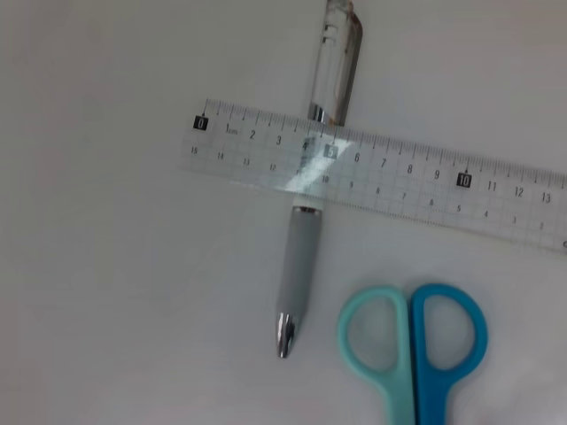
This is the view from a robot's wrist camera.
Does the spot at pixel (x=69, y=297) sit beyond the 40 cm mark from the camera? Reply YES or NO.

NO

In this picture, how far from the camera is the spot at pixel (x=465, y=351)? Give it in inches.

7.8 in

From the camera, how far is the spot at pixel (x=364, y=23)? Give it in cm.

21.3 cm

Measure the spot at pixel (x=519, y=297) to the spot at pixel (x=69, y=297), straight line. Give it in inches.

6.7 in

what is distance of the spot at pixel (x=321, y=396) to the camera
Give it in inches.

7.9 in

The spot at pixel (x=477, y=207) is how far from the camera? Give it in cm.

20.0 cm

